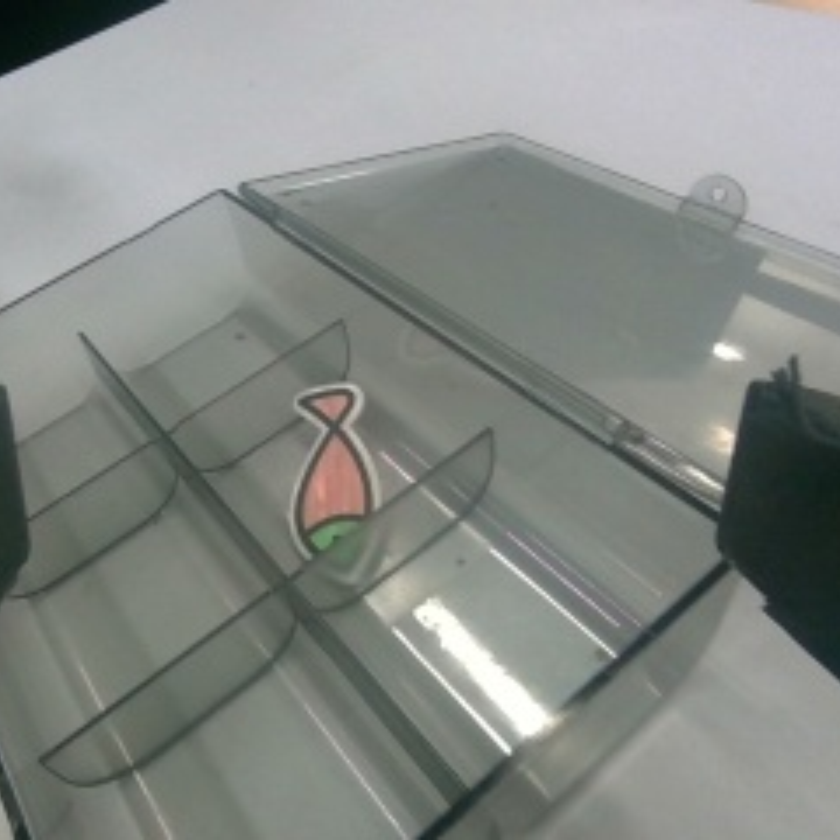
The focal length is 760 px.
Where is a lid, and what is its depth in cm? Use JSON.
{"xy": [631, 302], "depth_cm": 23.1}
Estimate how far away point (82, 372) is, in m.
0.244
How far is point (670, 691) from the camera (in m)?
0.151
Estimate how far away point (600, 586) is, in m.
0.173
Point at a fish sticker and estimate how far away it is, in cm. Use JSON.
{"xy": [337, 491], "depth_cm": 19.5}
